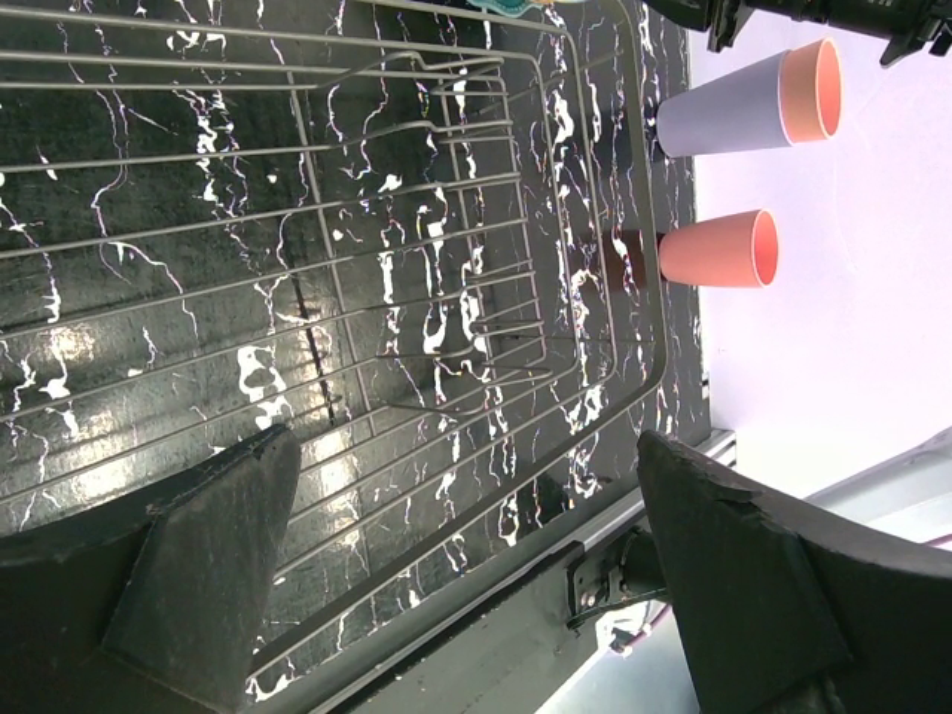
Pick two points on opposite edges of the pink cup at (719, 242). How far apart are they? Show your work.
True size ≈ 6.9 cm
Endpoints: (719, 217), (719, 286)
Size in the image = 286 - 217 = 69 px
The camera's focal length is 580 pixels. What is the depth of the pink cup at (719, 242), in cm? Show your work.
Depth = focal length * true size / size in the image = 580 * 6.9 / 69 = 58.0 cm
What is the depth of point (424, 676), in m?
0.41
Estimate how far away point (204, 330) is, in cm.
29.5
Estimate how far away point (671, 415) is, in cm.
67.7
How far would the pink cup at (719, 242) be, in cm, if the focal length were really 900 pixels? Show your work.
Depth = focal length * true size / size in the image = 900 * 6.9 / 69 = 90.0 cm
